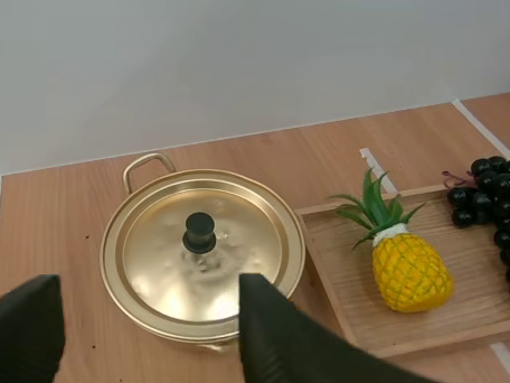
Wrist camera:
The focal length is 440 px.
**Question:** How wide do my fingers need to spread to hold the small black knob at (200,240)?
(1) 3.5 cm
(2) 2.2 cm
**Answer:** 2

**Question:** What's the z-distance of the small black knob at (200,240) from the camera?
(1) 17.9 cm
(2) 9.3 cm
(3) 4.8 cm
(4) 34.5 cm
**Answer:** 4

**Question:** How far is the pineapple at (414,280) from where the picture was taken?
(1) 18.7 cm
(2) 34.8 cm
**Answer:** 2

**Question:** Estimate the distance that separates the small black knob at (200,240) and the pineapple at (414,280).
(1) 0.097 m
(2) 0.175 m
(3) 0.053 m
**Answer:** 2

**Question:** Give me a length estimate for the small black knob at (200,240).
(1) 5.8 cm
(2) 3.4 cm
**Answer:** 2

